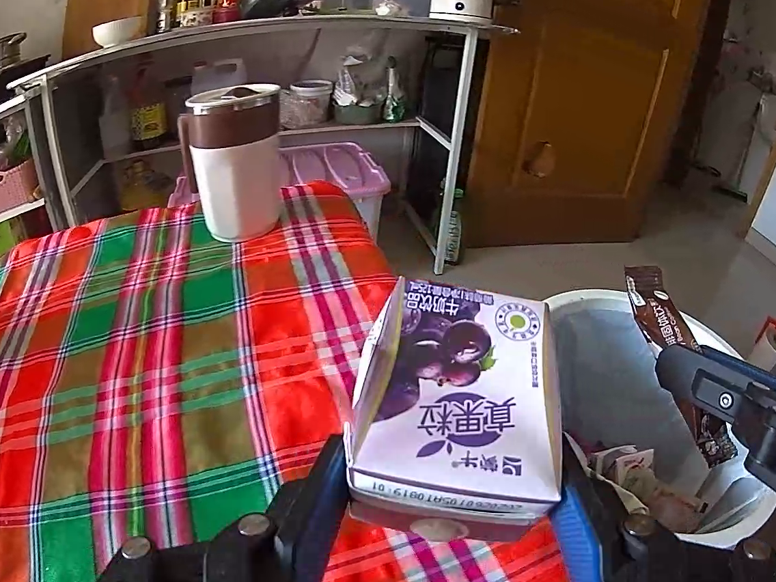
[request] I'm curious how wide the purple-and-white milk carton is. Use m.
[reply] 0.054 metres.
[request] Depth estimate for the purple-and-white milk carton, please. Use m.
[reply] 0.104 metres.
